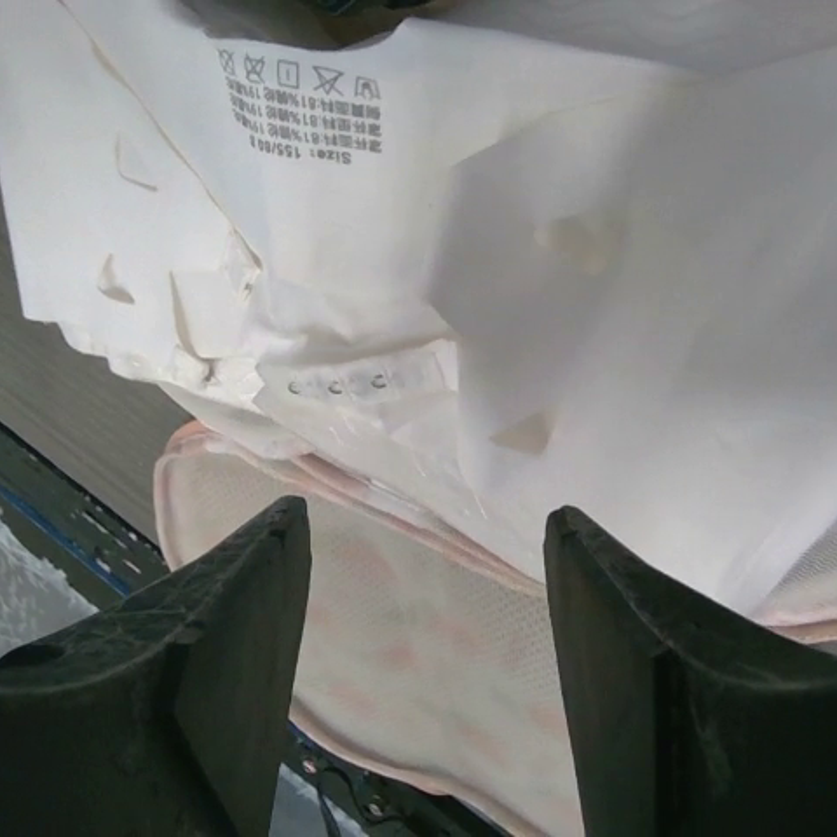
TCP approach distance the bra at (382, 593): 72 mm
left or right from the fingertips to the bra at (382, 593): left
